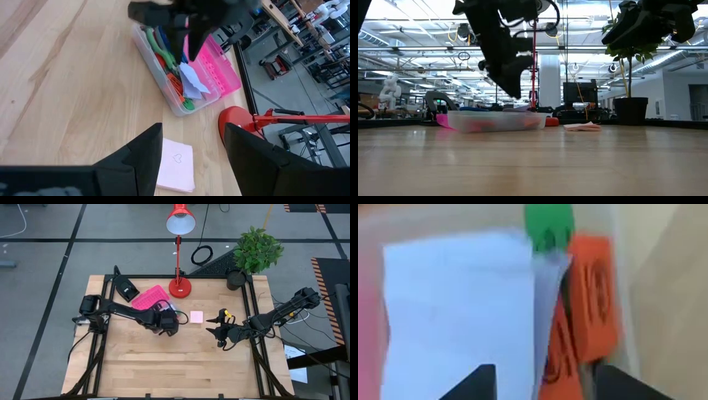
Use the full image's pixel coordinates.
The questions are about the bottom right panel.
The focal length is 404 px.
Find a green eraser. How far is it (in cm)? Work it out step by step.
Pixel: (547, 219)
Opposite edges: (524, 227), (575, 219)
Apparent span = √((575 - 524)² + (227 - 219)²) = 52 px
True span ≈ 2.1 cm
Depth = focal length × true span / apparent span = 404 × 2.1 / 52 = 16.3 cm
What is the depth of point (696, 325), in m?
0.168
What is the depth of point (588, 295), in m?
0.153
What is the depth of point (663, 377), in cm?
16.7
